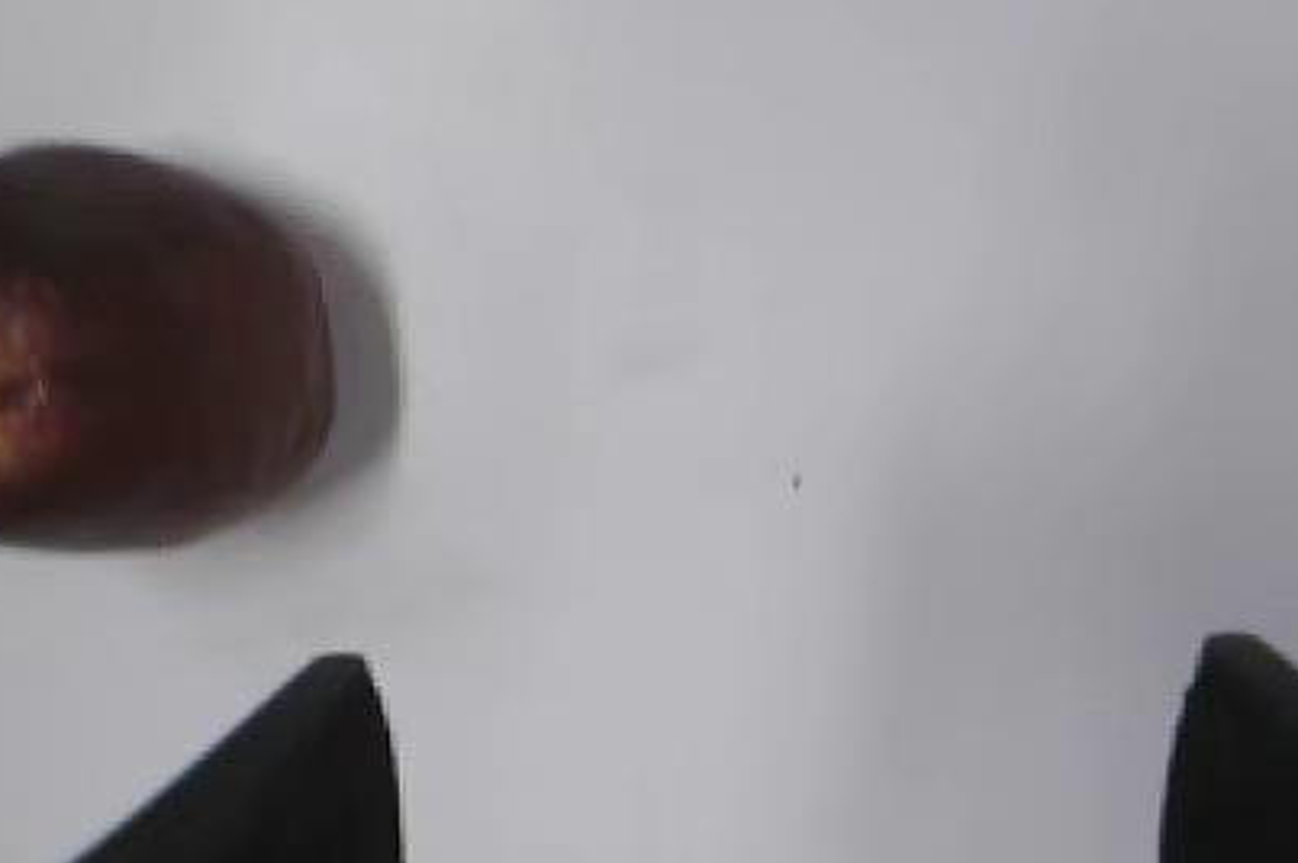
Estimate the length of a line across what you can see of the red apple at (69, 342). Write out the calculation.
True size ≈ 7.0 cm
Edges: (69, 146), (69, 545)
Size in pixels = 545 - 146 = 399 px
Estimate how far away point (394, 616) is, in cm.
32.0
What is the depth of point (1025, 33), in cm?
29.9
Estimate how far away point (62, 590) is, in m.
0.32
